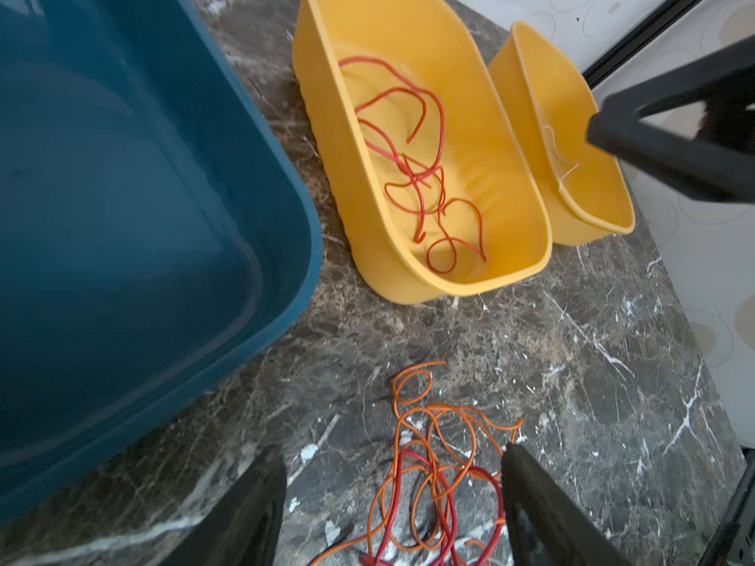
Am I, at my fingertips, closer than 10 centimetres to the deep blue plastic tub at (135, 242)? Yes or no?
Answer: no
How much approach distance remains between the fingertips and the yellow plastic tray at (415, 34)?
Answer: 29 centimetres
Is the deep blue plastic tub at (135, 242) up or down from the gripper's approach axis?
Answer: up
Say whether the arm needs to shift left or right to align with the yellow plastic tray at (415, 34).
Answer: right
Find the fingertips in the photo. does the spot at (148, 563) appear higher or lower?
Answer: lower
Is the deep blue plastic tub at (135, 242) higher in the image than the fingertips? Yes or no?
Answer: yes
